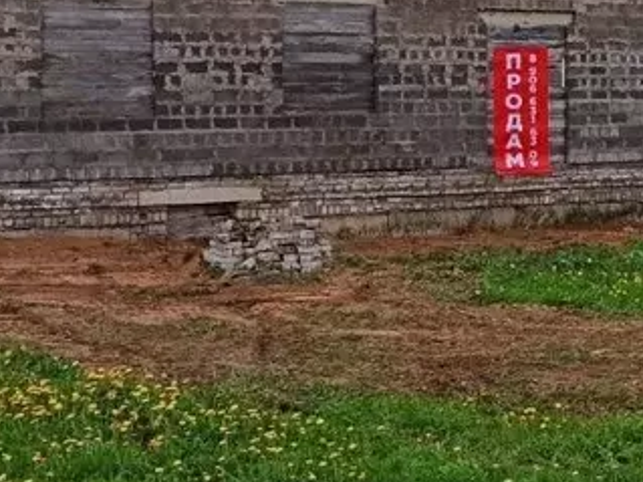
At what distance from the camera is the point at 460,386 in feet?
33.2

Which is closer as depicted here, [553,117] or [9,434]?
[9,434]

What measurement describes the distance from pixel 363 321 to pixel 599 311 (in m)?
2.26

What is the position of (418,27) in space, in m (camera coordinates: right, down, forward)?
(1.37, -3.04, 20.18)

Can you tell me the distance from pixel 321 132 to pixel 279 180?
2.95 ft

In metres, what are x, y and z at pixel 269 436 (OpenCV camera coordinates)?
(-0.27, 1.07, 8.06)

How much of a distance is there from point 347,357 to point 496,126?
10045 mm

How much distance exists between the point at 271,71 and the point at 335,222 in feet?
7.60

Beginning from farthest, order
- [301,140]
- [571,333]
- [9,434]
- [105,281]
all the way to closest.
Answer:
[301,140]
[105,281]
[571,333]
[9,434]

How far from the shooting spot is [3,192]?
1818 centimetres

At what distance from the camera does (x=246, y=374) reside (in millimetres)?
10691

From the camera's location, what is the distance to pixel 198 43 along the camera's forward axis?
18.9 meters

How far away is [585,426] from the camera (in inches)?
333

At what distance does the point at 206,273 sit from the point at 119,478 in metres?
9.67

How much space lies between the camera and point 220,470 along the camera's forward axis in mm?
7332

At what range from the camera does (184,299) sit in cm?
1513

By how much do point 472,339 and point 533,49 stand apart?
31.5 feet

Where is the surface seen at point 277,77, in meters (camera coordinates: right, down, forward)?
(-0.58, -2.20, 19.41)

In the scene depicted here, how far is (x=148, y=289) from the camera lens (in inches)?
622

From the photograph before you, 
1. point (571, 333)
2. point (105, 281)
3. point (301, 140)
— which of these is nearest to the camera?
point (571, 333)

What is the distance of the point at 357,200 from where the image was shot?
66.0 ft

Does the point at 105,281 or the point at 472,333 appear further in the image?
the point at 105,281

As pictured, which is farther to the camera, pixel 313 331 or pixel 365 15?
pixel 365 15
